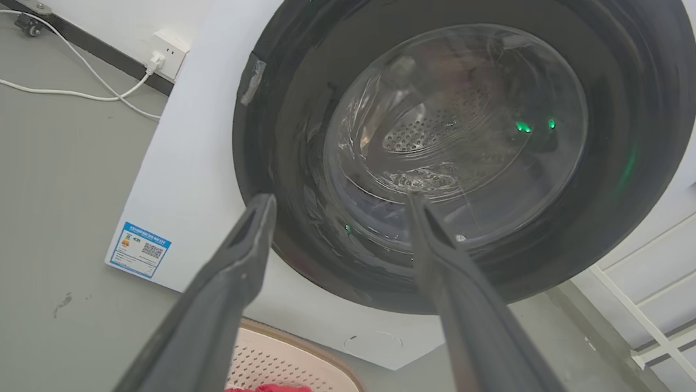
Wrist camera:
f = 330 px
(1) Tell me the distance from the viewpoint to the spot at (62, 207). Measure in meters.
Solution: 0.595 m.
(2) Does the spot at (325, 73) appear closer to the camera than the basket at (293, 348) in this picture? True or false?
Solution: true
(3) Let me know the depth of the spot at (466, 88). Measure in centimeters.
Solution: Roughly 39.3 cm from the viewpoint.
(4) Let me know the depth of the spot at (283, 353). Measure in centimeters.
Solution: Estimated at 51.9 cm.
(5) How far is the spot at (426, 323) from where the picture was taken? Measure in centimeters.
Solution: Roughly 62.7 cm.
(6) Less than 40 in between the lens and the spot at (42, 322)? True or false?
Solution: true
